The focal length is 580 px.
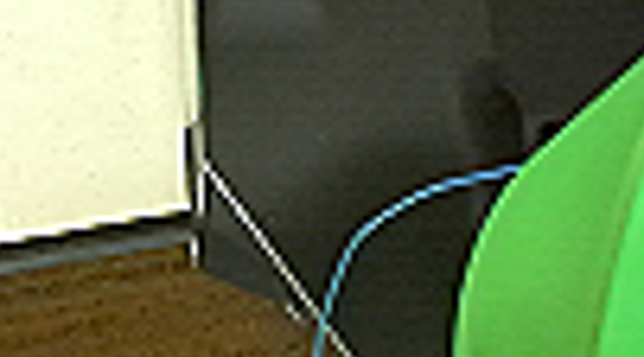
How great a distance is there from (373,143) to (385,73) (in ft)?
0.178

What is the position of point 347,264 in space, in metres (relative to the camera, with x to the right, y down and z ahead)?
(0.018, 0.058, 0.392)

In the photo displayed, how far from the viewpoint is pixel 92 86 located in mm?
712

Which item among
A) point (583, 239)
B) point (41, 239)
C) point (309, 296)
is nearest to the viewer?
point (583, 239)

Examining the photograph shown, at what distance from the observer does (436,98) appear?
0.417 m

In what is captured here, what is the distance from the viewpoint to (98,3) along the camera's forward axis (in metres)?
0.695

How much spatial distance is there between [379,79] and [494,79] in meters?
0.087

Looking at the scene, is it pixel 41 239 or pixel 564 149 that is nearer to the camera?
pixel 564 149

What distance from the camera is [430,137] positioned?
1.350 feet

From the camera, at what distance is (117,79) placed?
705 millimetres

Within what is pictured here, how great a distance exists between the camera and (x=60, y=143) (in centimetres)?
70.7

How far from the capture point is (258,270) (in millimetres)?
394

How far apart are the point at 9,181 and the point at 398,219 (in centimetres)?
50.6

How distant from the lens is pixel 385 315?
0.387 m

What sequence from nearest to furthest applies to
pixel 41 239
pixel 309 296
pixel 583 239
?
1. pixel 583 239
2. pixel 309 296
3. pixel 41 239

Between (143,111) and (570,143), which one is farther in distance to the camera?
(143,111)

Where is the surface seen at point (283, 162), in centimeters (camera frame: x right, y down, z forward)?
(-2.5, -1.1, 40.4)

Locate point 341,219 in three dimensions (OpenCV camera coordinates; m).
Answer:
(0.014, 0.028, 0.398)

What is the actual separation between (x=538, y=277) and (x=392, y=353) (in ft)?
0.876

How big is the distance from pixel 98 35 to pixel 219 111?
0.360 meters

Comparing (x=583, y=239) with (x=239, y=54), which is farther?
(x=239, y=54)

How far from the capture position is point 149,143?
0.706 meters

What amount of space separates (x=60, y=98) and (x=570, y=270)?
2.290 feet
